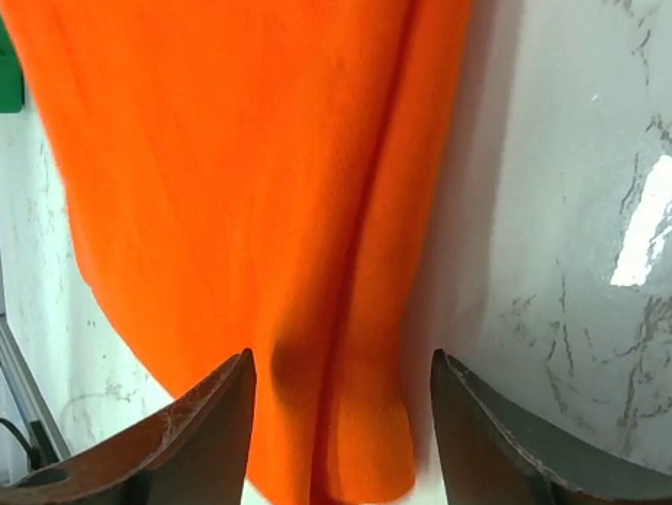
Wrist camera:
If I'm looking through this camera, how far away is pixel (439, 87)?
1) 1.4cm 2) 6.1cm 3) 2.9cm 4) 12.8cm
4
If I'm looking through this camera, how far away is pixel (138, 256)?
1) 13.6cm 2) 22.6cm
2
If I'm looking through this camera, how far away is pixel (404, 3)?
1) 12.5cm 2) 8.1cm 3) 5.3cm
1
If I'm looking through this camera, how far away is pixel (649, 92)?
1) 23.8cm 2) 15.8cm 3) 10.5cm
3
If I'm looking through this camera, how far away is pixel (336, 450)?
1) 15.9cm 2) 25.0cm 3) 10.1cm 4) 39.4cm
1
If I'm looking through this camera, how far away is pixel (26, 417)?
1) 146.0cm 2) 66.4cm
2
